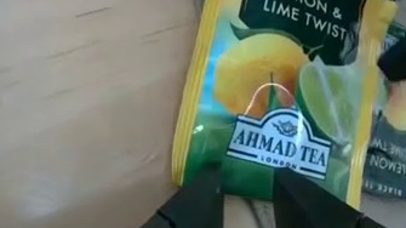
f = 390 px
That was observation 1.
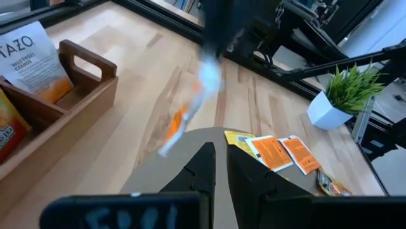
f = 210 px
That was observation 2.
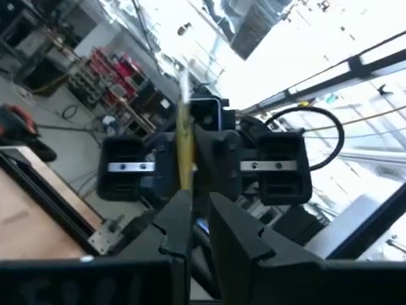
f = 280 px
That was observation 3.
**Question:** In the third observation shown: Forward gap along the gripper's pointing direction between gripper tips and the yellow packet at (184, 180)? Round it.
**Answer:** 6 cm

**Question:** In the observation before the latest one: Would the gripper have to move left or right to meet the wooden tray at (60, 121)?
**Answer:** Left

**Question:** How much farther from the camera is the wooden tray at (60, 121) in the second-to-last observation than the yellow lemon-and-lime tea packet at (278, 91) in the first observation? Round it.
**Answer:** 8 cm

